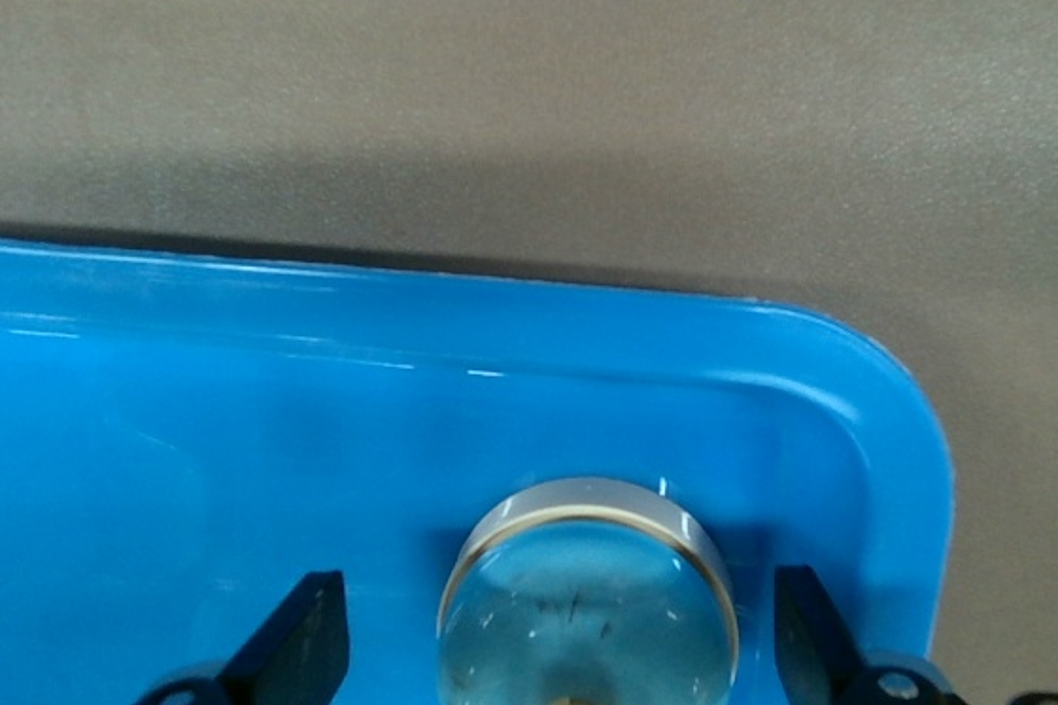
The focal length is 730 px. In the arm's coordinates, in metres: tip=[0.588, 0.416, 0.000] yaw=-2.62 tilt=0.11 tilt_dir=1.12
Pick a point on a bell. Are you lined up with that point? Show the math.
Bell: at (584, 624)
Spot straight below the gripper: (560, 581)
Error right in the image ≈ 0.010 m
Error up in the image ≈ 0.012 m (measured parallel to the ground, though from here the point appears below the landing spot)
Image right, in the arm's axes = (cos(yaw), sin(yaw)) = (cos(-2.62), sin(-2.62)) = (-0.867, -0.498)
Image up, in the arm's axes = (-sin(yaw), cos(yaw)) = (0.498, -0.867)
Move = error right · image right + error up · image up = 0.010 · (-0.867, -0.498) + 0.012 · (0.498, -0.867) = (-0.003, -0.015) m
Target = tip + move = (0.588, 0.416) + (-0.003, -0.015) = (0.585, 0.401) m
Distance to move = √((-0.003)² + (-0.015)²) = 0.015 m
Lined up (within 0.02 m)? 0.015 < 0.02, so yes
